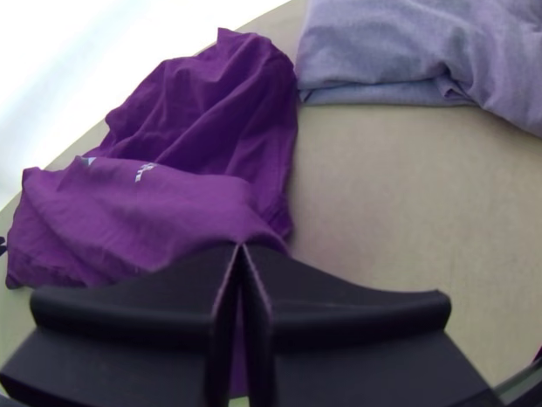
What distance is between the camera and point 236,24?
36.6 cm

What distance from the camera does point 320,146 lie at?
248mm

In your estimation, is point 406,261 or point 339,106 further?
point 339,106

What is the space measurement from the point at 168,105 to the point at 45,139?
357 millimetres

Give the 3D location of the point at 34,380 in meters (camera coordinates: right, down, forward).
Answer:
(-0.031, 0.026, 0.026)

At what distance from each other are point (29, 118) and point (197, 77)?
1.245ft

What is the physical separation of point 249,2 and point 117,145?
26.2 cm

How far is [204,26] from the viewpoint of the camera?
14.27 inches

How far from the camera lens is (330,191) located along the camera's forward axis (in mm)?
235

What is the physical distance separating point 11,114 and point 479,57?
0.655 metres

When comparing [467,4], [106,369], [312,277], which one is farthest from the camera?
[467,4]

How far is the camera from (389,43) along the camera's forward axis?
204 mm

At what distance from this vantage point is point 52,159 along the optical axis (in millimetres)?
490

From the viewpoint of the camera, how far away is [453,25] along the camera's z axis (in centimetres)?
17.4

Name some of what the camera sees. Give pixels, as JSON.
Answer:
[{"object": "shirt", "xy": [129, 218]}]

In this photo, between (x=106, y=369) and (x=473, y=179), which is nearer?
(x=106, y=369)

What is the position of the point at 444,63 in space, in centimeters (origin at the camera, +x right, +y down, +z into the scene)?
(13.5, -10.0, 18.1)

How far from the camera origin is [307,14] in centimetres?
24.9
